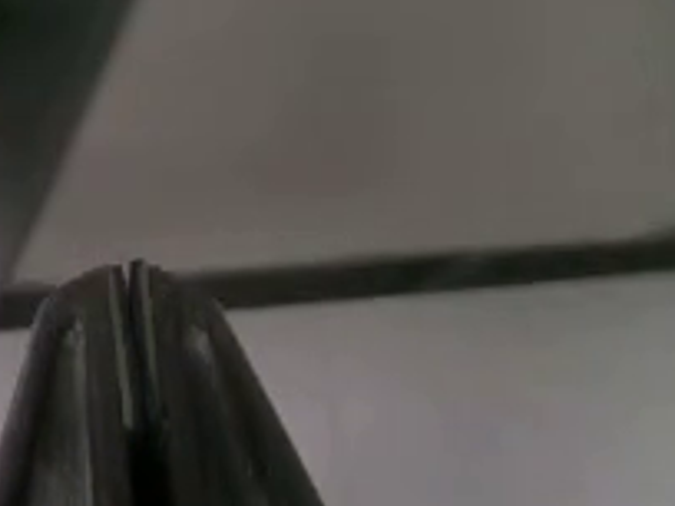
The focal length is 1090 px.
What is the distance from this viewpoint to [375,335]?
1153 millimetres

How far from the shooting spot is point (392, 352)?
115.7cm

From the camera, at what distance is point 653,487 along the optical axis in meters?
1.255

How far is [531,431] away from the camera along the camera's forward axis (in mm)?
1208

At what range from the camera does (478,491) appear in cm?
116.9
